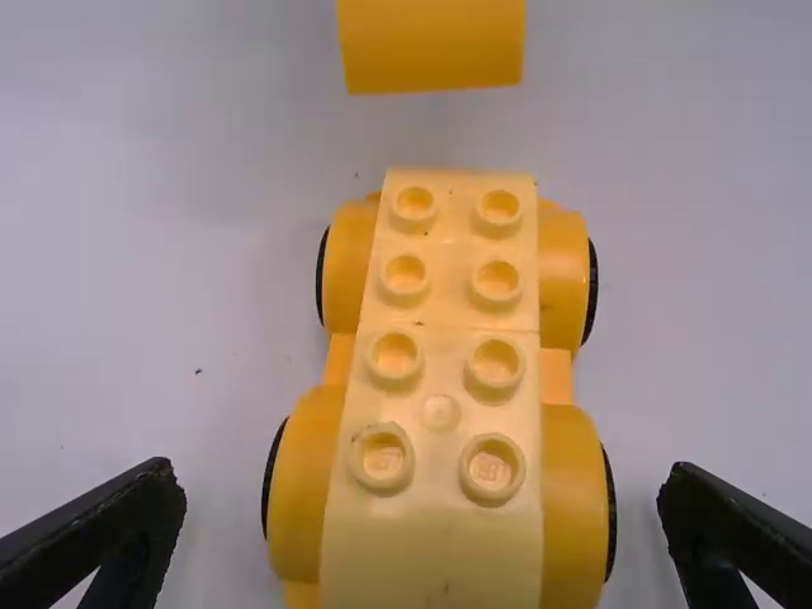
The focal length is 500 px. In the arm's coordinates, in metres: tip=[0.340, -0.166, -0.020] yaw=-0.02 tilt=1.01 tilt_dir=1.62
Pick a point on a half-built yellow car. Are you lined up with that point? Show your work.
Half-built yellow car: pixel (569, 489)
Spot straight below the gripper: (419, 489)
Offset right in the picture ≈ 0.025 m
Offset up in the picture ≈ -0.003 m
Picture right, in the arm's axes = (cos(yaw), sin(yaw)) = (cos(-0.02), sin(-0.02)) = (1.000, -0.020)
Picture up, in the arm's axes = (-sin(yaw), cos(yaw)) = (0.020, 1.000)
Move = offset right × picture right + offset up × picture up = 0.025 × (1.000, -0.020) + (-0.003) × (0.020, 1.000) = (0.025, -0.004) m
Target = tip + move = (0.340, -0.166) + (0.025, -0.004) = (0.365, -0.170) m
Length of the move = √(0.025² + (-0.004)²) = 0.025 m
Lined up (within 0.02 m)? 0.025 ≥ 0.02, so no
